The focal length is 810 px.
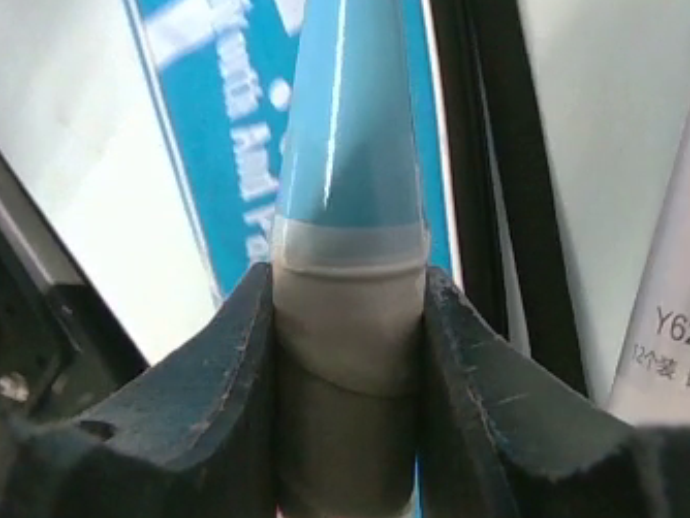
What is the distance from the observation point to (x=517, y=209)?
289 millimetres

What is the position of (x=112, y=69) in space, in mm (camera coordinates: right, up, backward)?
(-123, 101, -422)

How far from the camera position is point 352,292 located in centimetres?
11.3

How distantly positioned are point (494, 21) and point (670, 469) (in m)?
0.282

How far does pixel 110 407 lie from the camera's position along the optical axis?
8.6 centimetres

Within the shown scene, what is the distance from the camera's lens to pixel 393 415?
4.79 inches

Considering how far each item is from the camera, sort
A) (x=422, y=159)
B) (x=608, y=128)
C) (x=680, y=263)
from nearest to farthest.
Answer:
1. (x=680, y=263)
2. (x=608, y=128)
3. (x=422, y=159)

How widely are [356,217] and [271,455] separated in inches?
1.36

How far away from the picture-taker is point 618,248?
0.269m

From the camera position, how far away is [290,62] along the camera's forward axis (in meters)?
0.340

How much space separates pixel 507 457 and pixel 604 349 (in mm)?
216

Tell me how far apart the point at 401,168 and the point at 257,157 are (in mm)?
239

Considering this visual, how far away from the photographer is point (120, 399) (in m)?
0.088

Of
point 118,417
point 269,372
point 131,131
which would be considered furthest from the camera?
point 131,131

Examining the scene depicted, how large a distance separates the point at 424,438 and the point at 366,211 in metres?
0.033

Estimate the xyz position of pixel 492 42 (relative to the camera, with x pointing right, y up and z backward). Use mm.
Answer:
(55, 81, -296)

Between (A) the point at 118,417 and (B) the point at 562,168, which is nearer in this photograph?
(A) the point at 118,417

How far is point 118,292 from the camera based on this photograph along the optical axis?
1.338 feet

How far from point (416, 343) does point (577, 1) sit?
205 millimetres

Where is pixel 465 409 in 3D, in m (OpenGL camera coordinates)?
(0.012, -0.015, -0.084)

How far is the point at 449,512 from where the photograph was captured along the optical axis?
90mm

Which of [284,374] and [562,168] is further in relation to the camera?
[562,168]
